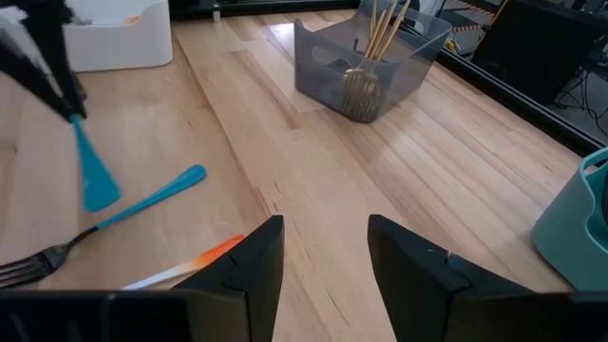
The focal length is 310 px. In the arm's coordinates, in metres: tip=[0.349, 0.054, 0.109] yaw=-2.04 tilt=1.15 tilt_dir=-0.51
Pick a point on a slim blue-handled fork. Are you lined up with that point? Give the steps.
Slim blue-handled fork: pixel (22, 272)
Going straight down, the gripper lands at: (301, 339)
Offset right in the picture ≈ -0.187 m
Offset up in the picture ≈ 0.034 m
Picture right, in the arm's axes = (cos(yaw), sin(yaw)) = (cos(-2.04), sin(-2.04)) = (-0.452, -0.892)
Picture up, in the arm's axes = (-sin(yaw), cos(yaw)) = (0.892, -0.452)
Move = offset right * picture right + offset up * picture up = -0.187 * (-0.452, -0.892) + 0.034 * (0.892, -0.452) = (0.115, 0.151) m
New position = tip + move = (0.349, 0.054) + (0.115, 0.151) = (0.464, 0.205) m
Length of the move = sqrt(0.115^2 + 0.151^2) = 0.190 m
Lined up (within 0.02 m)? 0.190 >= 0.02, so no
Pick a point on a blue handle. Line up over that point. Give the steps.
Blue handle: pixel (195, 174)
Going straight down, the gripper lands at: (301, 339)
Offset right in the picture ≈ -0.097 m
Offset up in the picture ≈ 0.135 m
Picture right, in the arm's axes = (cos(yaw), sin(yaw)) = (cos(-2.04), sin(-2.04)) = (-0.452, -0.892)
Picture up, in the arm's axes = (-sin(yaw), cos(yaw)) = (0.892, -0.452)
Move = offset right * picture right + offset up * picture up = -0.097 * (-0.452, -0.892) + 0.135 * (0.892, -0.452) = (0.164, 0.026) m
New position = tip + move = (0.349, 0.054) + (0.164, 0.026) = (0.513, 0.080) m
Length of the move = sqrt(0.164^2 + 0.026^2) = 0.166 m
Already lined up (within 0.02 m)? 0.166 >= 0.02, so no
